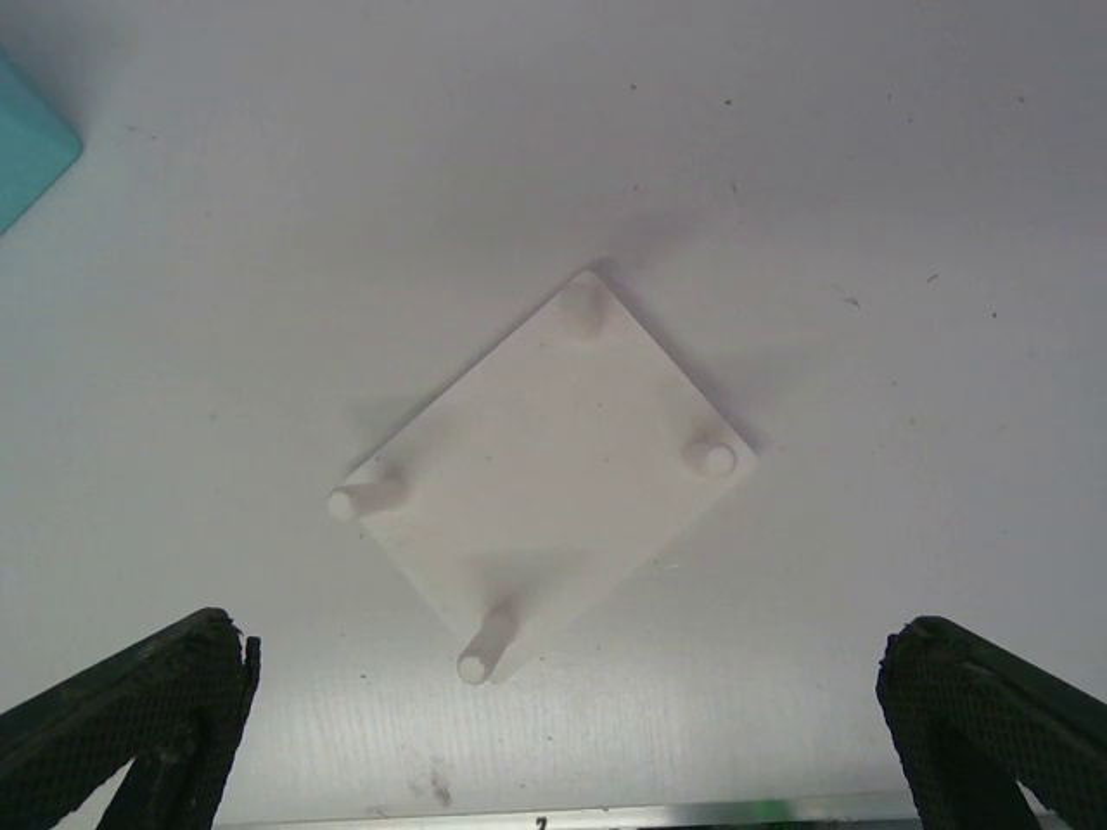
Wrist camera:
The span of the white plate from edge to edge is 163 mm.
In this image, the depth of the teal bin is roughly 333 mm.
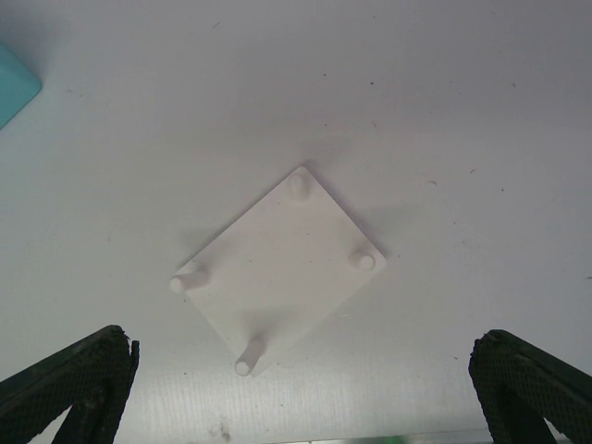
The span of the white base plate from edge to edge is 161 mm.
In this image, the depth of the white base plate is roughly 329 mm.
